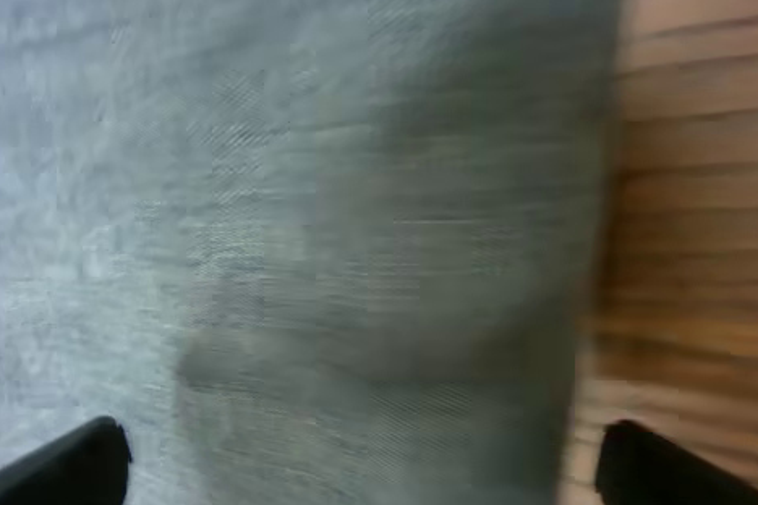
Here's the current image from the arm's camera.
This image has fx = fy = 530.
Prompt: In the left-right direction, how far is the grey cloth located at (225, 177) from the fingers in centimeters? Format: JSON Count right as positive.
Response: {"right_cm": -3.4}

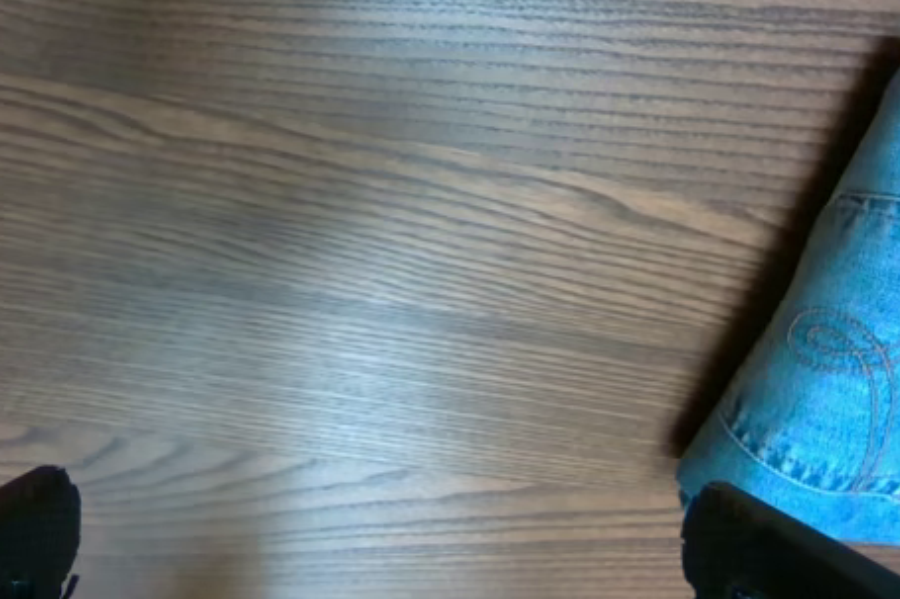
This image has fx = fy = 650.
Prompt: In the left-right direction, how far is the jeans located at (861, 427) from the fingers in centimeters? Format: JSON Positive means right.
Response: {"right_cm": 20.7}

